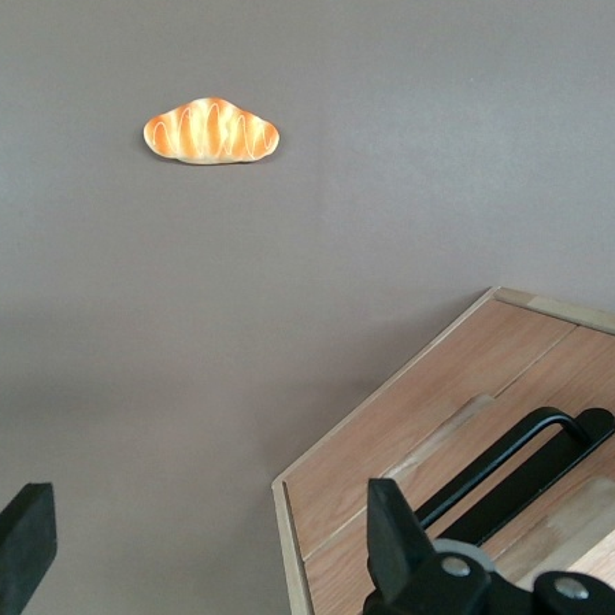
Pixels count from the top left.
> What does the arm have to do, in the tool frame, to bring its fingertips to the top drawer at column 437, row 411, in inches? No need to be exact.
7 in right; 4 in down; 11 in forward
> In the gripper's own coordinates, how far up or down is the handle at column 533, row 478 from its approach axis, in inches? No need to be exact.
4 in down
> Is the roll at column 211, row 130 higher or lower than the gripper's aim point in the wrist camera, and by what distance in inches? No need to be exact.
6 in up
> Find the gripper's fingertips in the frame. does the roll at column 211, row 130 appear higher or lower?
Higher
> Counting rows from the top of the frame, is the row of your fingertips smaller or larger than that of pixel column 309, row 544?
Smaller
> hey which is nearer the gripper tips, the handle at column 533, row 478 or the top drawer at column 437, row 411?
The handle
